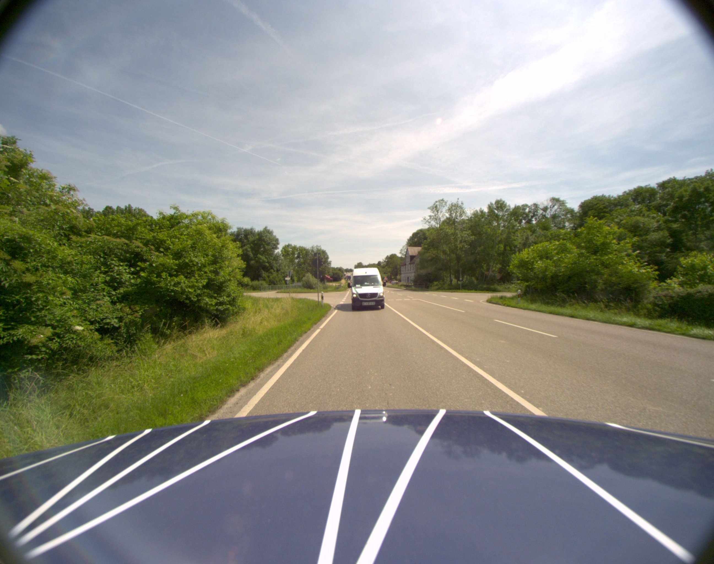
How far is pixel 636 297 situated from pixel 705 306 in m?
2.86

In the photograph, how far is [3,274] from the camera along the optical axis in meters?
3.54

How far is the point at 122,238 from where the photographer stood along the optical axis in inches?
260

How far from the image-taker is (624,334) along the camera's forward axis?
778 cm

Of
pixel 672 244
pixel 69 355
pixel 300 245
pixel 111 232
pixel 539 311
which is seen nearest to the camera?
pixel 69 355

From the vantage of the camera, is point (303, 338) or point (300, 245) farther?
point (300, 245)

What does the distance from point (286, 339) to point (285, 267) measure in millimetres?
55335

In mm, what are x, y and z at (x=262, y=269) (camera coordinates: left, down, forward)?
(20912, -3392, 54929)

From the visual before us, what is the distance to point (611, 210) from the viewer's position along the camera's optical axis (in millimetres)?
70656

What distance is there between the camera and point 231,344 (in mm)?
7951

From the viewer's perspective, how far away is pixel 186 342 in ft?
23.9

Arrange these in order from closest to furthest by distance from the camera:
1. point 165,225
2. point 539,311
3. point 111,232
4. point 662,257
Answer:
1. point 111,232
2. point 165,225
3. point 539,311
4. point 662,257

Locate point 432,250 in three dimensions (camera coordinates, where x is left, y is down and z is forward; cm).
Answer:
(-1560, -723, 5285)

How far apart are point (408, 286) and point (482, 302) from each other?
32.0 meters

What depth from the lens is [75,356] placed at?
5104 mm

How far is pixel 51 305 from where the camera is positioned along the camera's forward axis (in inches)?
159

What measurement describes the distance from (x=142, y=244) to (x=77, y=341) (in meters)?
3.67

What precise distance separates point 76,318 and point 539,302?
20.4 m

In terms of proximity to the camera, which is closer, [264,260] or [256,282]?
[256,282]

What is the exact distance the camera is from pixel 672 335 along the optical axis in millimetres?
7398

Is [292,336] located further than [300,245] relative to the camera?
No

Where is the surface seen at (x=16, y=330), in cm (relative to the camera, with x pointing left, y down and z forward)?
(481, 64, 352)

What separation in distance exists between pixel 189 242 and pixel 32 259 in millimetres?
5912
